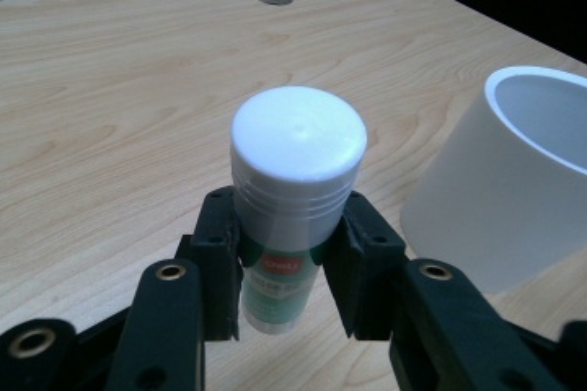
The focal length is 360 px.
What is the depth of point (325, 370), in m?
0.17
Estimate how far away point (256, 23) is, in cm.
38.9
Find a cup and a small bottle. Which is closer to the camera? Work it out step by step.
Cup: pixel (496, 212), depth ≈ 16.5 cm
Small bottle: pixel (297, 126), depth ≈ 7.5 cm
Depths: 7.5 < 16.5
Answer: small bottle
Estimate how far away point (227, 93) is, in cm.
30.2
